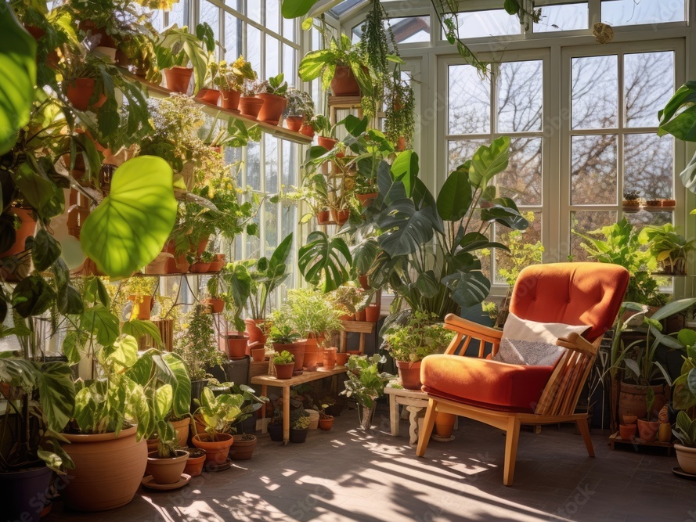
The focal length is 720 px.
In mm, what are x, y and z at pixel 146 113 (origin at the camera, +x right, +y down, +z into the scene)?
(-742, -543, 2652)

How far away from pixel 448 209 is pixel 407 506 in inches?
84.7

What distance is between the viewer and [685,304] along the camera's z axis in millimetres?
4092

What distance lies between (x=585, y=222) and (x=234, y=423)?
2889mm

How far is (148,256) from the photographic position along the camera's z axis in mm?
1929

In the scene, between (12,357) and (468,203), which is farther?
(468,203)

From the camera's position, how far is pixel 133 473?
301 cm

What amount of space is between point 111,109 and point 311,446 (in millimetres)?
2351

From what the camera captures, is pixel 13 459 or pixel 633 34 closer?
pixel 13 459

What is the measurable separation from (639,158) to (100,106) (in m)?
3.82

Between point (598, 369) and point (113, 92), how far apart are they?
349 centimetres

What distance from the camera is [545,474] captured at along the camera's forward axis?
3.66 metres

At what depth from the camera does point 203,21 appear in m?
4.16

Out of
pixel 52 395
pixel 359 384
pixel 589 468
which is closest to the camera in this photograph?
pixel 52 395

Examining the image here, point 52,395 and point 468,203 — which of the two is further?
point 468,203

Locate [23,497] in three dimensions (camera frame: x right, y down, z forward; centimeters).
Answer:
(-114, 83, 252)

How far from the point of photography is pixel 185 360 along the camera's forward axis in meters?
3.78

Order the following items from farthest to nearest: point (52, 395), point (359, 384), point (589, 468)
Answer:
point (359, 384) > point (589, 468) > point (52, 395)

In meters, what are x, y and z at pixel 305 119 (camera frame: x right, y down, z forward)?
(-0.28, -0.93, 4.72)

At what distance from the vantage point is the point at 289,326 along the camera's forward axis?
15.0ft

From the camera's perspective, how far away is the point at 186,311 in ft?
13.6

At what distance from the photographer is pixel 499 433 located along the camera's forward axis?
4.54 meters

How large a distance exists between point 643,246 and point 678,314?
2.16ft
